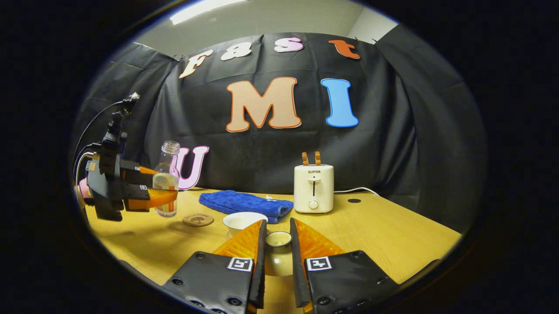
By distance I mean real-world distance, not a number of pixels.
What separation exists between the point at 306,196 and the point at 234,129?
0.534 m

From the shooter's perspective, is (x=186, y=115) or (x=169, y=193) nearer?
(x=169, y=193)

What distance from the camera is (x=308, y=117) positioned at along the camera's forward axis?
2.104 feet

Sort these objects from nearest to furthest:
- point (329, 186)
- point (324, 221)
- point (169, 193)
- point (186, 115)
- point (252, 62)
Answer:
point (169, 193) < point (324, 221) < point (329, 186) < point (252, 62) < point (186, 115)

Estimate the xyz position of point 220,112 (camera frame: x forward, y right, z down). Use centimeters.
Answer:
(71.0, -33.9, -31.7)

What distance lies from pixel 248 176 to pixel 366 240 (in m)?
0.639

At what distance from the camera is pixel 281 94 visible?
65.1 centimetres

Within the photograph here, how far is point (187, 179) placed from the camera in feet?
2.306

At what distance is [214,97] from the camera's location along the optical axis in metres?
0.713

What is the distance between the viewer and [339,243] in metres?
0.215

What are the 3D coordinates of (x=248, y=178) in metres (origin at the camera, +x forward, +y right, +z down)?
(0.732, -0.167, 0.108)

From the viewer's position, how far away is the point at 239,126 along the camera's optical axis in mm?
690

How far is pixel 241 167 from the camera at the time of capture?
28.58 inches

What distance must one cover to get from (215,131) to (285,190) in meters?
0.540

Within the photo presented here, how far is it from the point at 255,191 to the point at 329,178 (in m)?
0.460

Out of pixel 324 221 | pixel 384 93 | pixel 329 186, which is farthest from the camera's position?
pixel 384 93

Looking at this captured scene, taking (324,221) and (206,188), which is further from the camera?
(206,188)

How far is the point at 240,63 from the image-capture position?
2.257 ft

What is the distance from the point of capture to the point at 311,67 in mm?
626

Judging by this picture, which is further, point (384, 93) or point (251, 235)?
point (384, 93)

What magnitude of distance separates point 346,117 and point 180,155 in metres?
1.010

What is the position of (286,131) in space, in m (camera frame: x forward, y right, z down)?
(0.664, 0.034, -0.164)

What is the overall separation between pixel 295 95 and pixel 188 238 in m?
0.773
